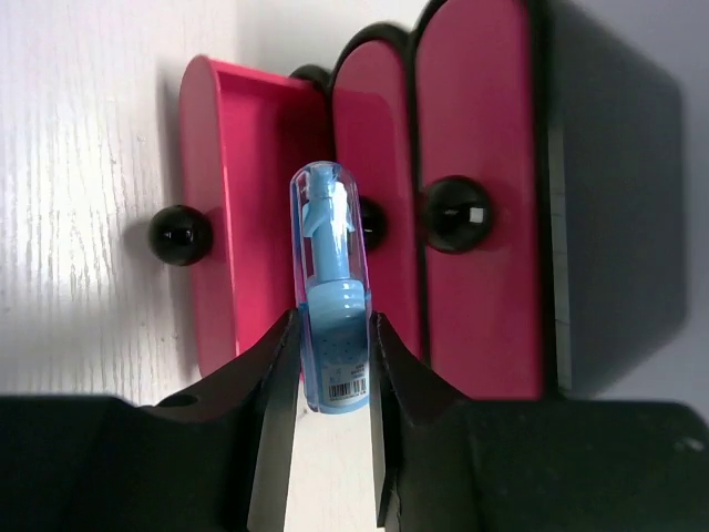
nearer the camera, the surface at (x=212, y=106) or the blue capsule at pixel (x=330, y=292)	blue capsule at pixel (x=330, y=292)
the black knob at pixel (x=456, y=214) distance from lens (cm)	15.8
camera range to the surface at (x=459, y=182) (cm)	16.0
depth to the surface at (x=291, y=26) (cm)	29.0
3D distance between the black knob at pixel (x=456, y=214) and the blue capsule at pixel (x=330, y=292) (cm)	5.5
